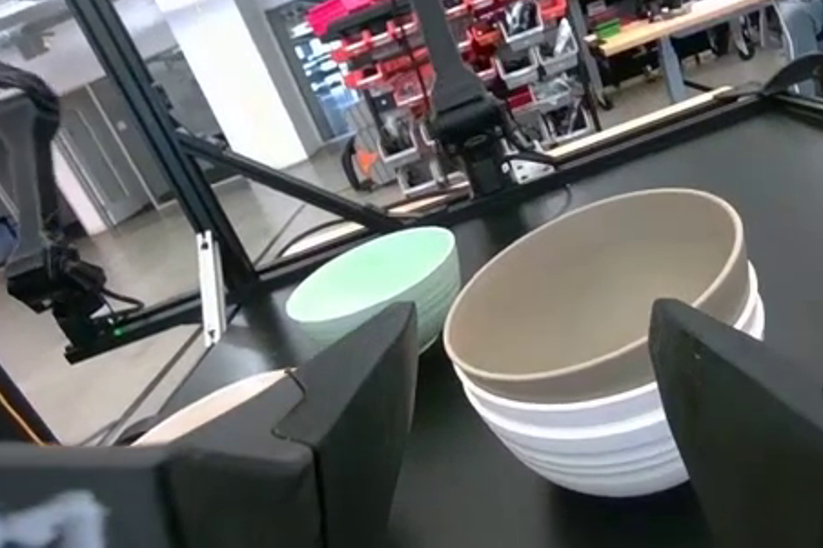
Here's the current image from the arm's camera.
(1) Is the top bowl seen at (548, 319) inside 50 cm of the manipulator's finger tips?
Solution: yes
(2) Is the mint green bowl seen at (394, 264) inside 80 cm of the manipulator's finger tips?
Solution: yes
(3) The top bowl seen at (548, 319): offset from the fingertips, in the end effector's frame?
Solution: 3.0 cm to the right, 11.1 cm down, 19.3 cm forward
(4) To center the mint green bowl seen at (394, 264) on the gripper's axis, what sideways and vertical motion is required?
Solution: 8.1 cm to the left, 15.5 cm down
